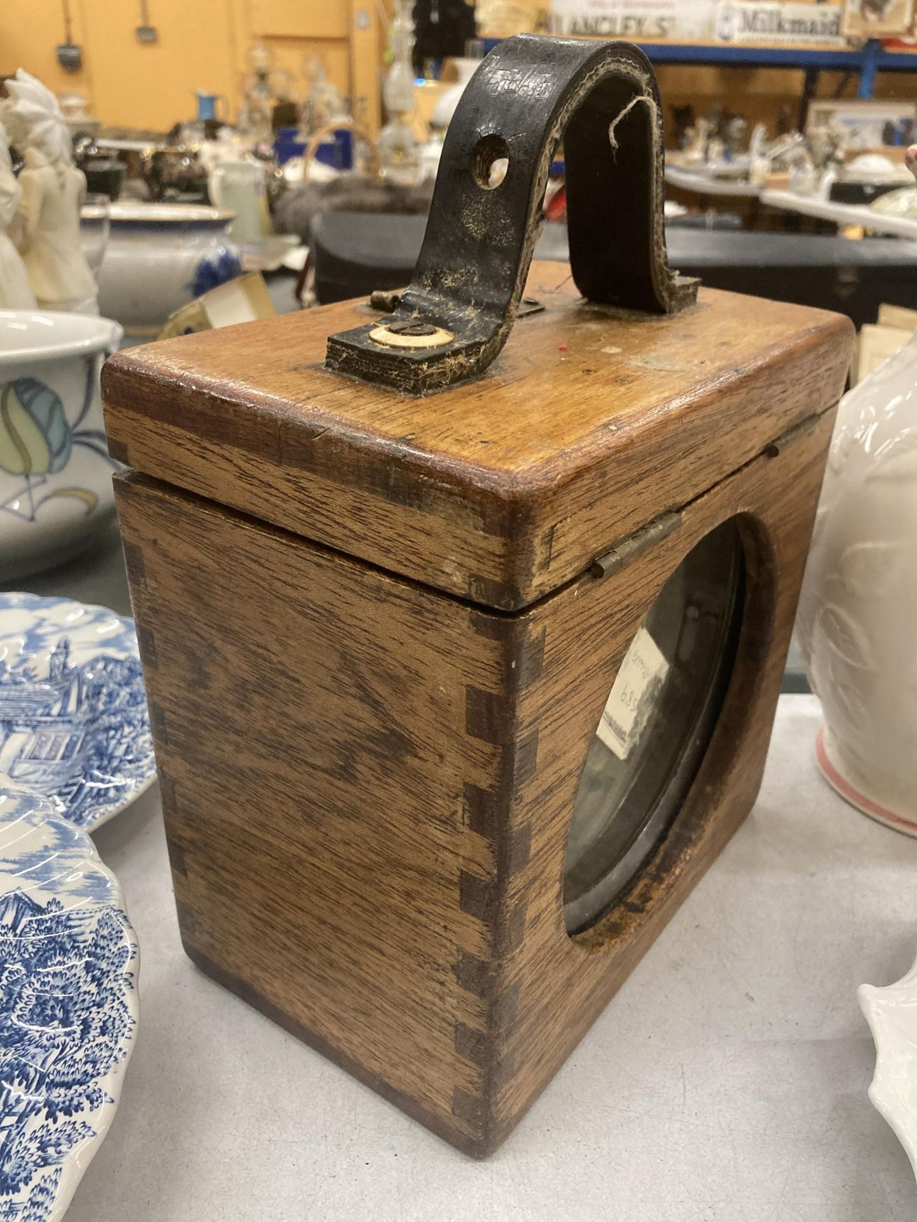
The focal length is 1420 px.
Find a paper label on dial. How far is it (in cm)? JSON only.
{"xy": [632, 694], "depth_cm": 46.2}
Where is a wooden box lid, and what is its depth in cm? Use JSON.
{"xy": [477, 440], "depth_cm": 34.5}
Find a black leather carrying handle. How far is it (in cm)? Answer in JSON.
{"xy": [512, 210], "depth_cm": 38.0}
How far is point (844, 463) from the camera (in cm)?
51.4
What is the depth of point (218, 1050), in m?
0.445
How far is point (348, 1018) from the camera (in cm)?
42.7
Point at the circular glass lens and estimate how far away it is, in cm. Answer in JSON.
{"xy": [656, 727], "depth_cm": 49.7}
